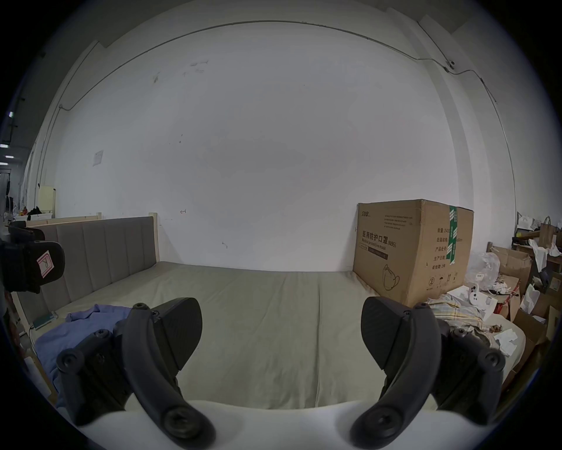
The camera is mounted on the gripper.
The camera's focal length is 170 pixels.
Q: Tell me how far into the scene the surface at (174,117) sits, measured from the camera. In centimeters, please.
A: 100.0 centimeters, roughly.
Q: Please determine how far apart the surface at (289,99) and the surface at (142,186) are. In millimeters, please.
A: About 1357 millimeters.
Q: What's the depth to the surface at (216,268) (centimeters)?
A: 106.8 centimeters from the camera.
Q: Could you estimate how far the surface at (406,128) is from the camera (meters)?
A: About 1.028 meters.
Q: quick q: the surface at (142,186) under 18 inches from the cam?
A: No
